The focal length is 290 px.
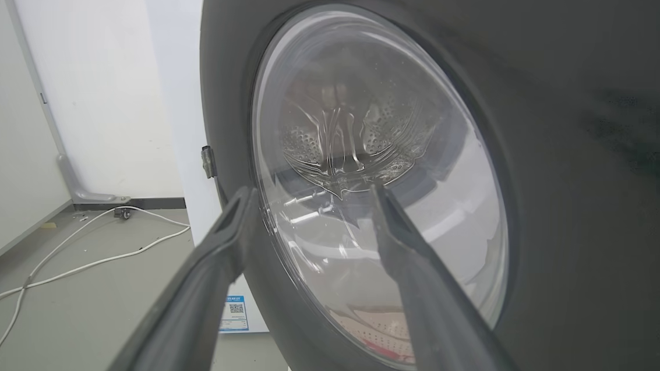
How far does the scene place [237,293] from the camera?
0.581 meters

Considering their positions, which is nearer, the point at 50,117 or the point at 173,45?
the point at 173,45

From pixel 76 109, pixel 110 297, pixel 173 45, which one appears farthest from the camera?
pixel 76 109

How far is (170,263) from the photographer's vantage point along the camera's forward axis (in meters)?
0.890

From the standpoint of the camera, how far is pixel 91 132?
3.260 feet

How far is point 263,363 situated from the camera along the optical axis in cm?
61.6

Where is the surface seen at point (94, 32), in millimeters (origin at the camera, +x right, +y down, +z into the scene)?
(-750, -487, 837)

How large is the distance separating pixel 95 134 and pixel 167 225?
1.396 feet

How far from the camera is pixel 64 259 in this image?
891mm

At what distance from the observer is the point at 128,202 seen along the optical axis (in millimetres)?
1126

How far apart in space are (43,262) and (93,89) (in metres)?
0.600

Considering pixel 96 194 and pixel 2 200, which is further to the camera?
pixel 96 194

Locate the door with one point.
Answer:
(559,149)

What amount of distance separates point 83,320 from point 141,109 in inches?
26.59

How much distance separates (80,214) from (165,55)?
1118 mm

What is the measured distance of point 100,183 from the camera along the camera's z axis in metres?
1.091

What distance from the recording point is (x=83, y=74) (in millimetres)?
895

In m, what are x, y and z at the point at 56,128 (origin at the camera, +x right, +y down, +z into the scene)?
(-1.004, -0.209, 0.975)
